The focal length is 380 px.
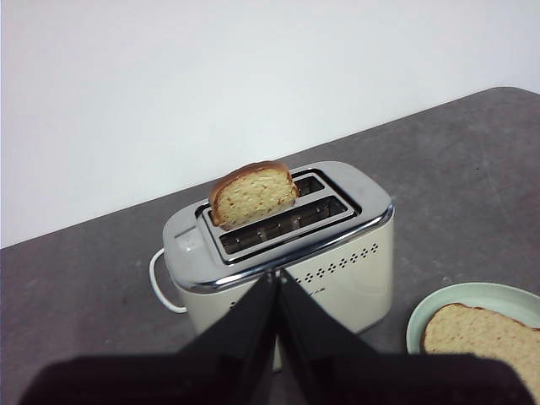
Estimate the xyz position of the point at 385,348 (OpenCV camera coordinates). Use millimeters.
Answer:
(135, 180, 478)

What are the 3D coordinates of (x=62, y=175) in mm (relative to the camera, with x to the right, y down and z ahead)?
(-419, -55, 756)

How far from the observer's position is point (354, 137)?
37.16 inches

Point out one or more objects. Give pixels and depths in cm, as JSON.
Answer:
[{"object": "toaster", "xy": [337, 262], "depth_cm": 39.4}]

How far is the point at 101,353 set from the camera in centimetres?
53.6

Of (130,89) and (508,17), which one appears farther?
(508,17)

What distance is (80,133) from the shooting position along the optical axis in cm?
73.0

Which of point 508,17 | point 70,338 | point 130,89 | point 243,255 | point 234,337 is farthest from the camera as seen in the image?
point 508,17

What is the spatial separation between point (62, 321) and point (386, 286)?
1.606 ft

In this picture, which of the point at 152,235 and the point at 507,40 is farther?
the point at 507,40

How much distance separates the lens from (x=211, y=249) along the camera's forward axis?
15.72 inches

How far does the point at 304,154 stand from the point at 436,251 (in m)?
0.413

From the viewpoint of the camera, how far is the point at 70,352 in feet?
1.790

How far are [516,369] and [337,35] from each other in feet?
2.255

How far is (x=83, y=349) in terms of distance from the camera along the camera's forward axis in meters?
0.546

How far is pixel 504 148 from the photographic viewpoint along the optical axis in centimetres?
80.3

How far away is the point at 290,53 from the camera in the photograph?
0.803m

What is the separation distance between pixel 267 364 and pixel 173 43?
0.718 m
